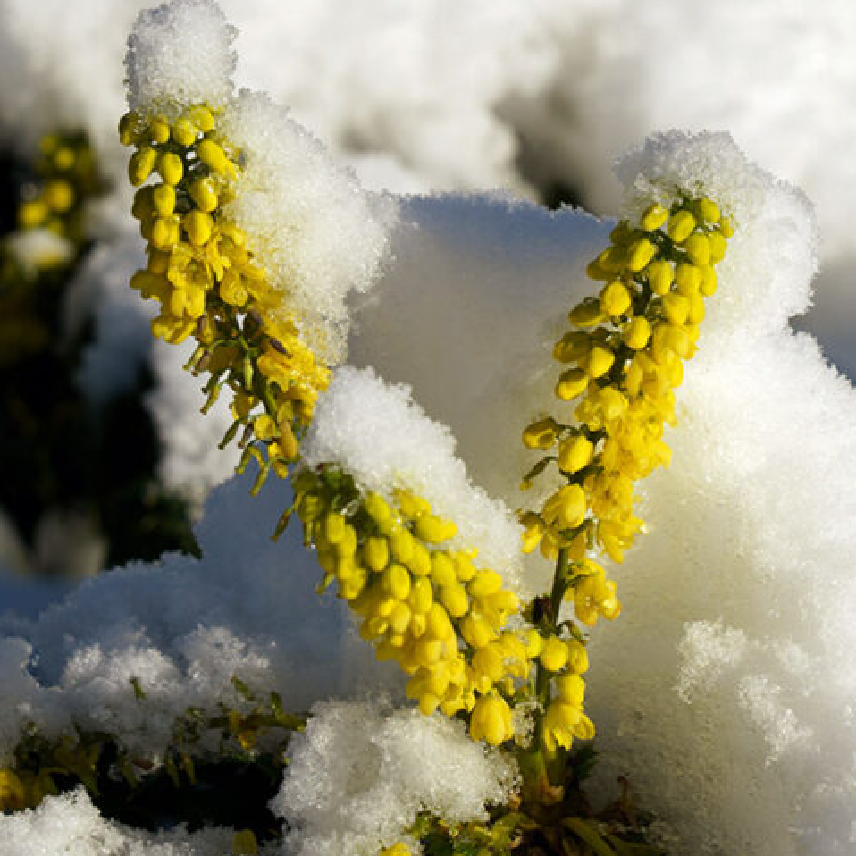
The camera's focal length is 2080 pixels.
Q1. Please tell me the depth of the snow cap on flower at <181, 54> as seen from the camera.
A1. Roughly 0.426 metres

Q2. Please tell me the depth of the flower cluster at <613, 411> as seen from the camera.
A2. Roughly 0.414 metres

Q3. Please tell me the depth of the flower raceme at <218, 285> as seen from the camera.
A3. Roughly 0.435 metres

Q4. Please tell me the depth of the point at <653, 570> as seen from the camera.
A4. Roughly 0.473 metres

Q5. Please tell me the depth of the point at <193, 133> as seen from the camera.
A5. Roughly 0.424 metres

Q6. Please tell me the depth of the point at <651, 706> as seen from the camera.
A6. Roughly 0.475 metres

